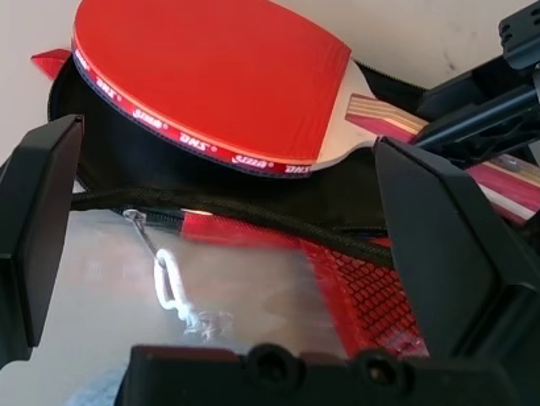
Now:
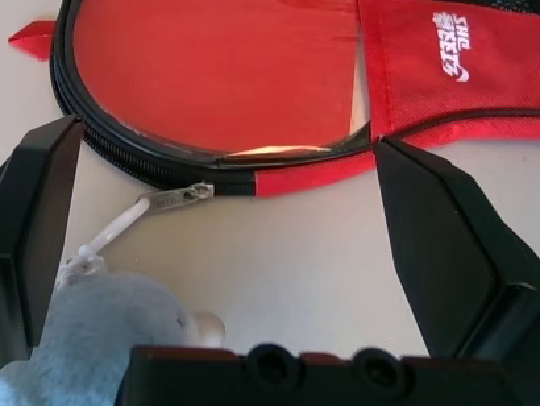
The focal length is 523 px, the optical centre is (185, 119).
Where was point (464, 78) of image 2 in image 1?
hidden
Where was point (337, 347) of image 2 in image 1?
hidden
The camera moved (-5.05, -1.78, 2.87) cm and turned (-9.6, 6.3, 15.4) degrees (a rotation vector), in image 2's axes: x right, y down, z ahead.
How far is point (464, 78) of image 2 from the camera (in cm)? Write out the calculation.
Same point in image 1: hidden, so can't triangulate
Estimated depth: about 22.9 cm
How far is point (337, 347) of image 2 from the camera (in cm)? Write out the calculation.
Same point in image 1: hidden, so can't triangulate
Estimated depth: about 19.6 cm
